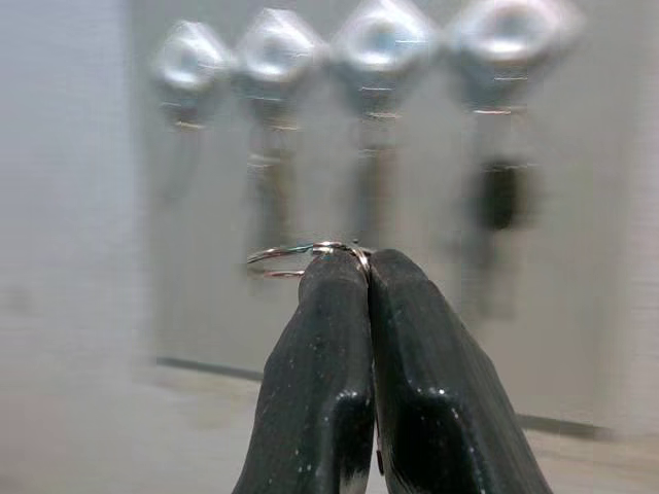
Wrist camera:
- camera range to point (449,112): 8.0 inches
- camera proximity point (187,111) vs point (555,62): point (555,62)
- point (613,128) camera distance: 7.3 inches
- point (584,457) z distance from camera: 8.5 inches
